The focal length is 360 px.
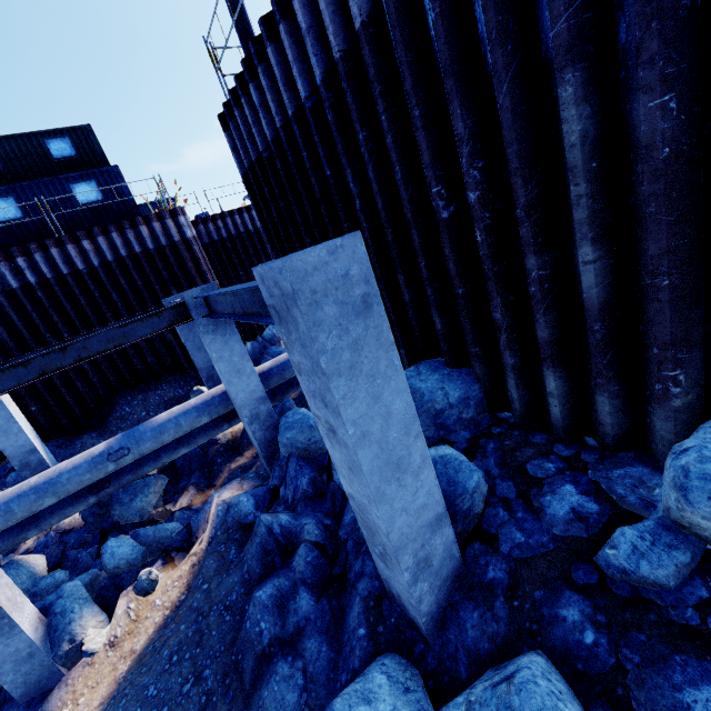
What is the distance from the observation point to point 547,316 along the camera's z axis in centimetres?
360

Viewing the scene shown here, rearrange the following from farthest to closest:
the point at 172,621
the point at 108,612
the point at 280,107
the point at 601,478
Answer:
the point at 108,612 > the point at 280,107 > the point at 172,621 > the point at 601,478

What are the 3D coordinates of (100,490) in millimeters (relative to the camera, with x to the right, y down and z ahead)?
(-5866, 3106, 8180)

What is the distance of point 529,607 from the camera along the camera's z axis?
2.91 m

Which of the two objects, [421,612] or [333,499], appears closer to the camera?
[421,612]

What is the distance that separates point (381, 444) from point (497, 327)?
7.53ft

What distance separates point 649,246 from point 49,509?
36.2ft

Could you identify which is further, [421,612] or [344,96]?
[344,96]

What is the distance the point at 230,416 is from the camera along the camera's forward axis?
31.4 ft

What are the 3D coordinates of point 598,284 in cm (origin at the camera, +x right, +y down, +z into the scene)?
(211, -61, 308)

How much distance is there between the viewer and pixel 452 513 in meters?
3.55

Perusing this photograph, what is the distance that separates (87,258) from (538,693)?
54.8 feet

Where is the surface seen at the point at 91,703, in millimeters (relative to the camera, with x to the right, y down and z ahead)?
(-3714, 4902, 5004)

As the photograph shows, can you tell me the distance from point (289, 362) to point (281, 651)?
21.4ft

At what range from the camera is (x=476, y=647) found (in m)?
3.01

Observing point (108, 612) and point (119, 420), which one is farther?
point (119, 420)

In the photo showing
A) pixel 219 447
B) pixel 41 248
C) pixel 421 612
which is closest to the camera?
pixel 421 612

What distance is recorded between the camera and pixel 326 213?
599 cm

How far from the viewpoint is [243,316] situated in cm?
443

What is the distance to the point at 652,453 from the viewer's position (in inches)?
135

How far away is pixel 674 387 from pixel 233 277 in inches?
781

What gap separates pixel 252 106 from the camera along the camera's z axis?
21.4 feet

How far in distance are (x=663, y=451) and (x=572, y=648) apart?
1.87 metres
